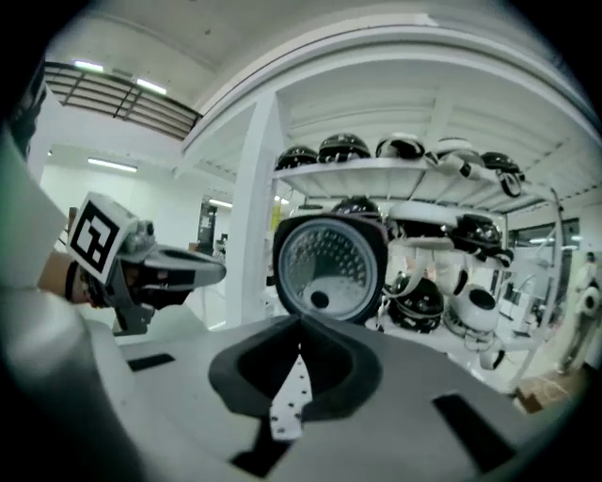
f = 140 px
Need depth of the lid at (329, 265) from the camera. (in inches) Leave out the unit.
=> 11.6
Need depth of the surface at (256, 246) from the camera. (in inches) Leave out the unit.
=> 37.8
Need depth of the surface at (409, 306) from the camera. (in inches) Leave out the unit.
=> 23.2
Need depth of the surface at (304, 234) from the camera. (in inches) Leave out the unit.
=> 12.2
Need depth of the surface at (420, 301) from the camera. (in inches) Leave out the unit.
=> 21.8
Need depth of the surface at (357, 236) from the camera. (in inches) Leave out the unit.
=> 9.9
